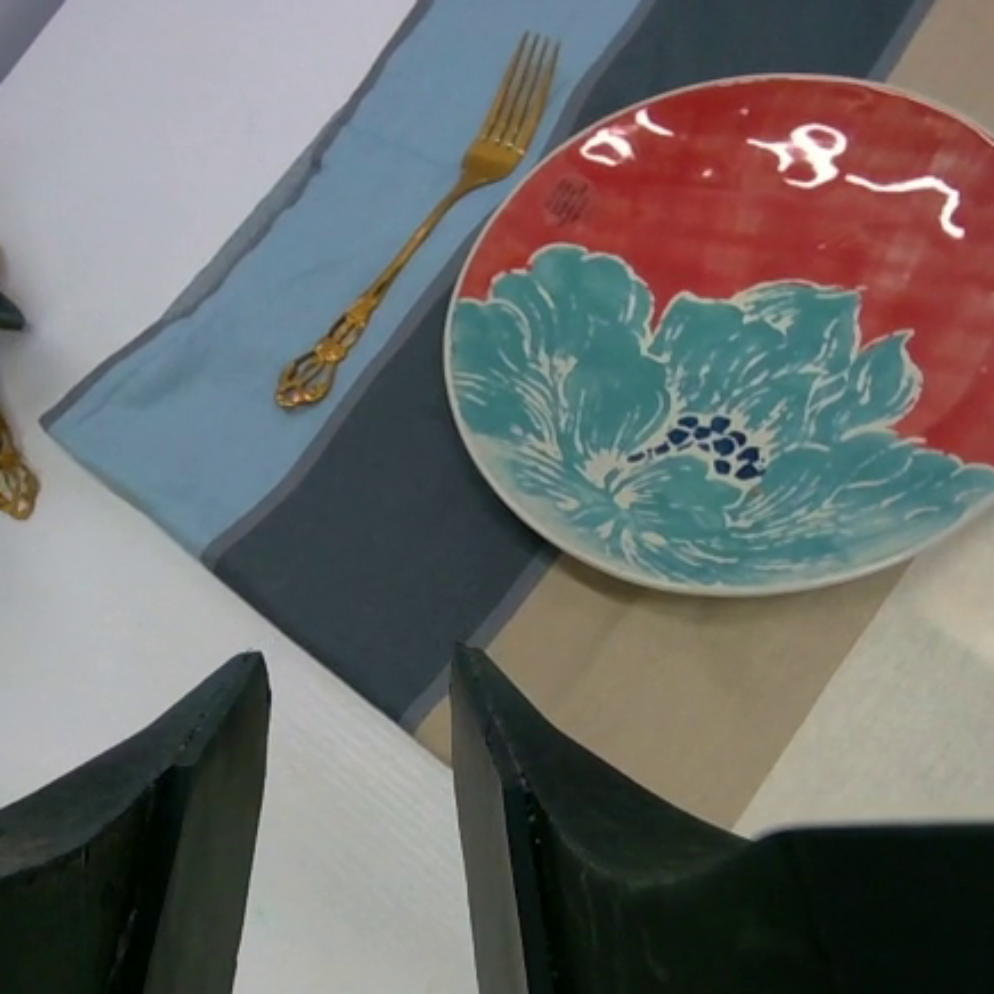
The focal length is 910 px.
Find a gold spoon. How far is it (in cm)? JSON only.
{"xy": [12, 479], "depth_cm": 45.0}
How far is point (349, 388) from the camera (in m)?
0.393
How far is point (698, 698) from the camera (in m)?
0.307
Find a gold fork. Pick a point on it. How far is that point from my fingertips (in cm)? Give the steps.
Where the fingertips would meet: pixel (358, 670), depth ≈ 14.9 cm
Gold fork: pixel (518, 103), depth ≈ 40.9 cm
Forward = object depth - fingertip depth = 40.9 - 14.9 = 26.0 cm
Right of the fingertips ≈ 6.4 cm
Down from the fingertips ≈ -22.5 cm
Distance = √(forward² + right² + down²) = √(26.0² + 6.4² + (-22.5)²) = 35.0 cm
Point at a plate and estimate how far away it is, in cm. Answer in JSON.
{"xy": [762, 329], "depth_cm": 33.6}
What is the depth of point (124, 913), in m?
0.071
